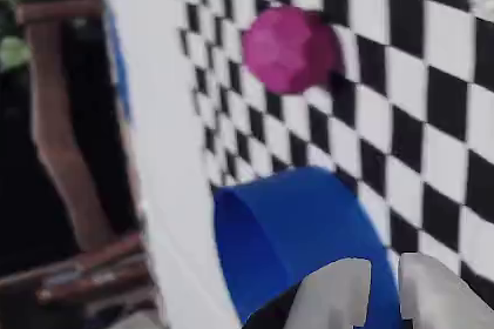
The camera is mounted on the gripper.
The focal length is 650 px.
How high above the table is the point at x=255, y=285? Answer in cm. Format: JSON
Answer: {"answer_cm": 2.3}
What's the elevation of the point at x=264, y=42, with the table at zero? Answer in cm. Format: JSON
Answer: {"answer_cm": 2.8}
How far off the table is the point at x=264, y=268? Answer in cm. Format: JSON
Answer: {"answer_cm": 1.5}
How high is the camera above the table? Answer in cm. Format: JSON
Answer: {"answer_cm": 12.2}
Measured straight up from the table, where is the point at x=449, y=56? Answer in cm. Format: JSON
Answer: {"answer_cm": 0.0}
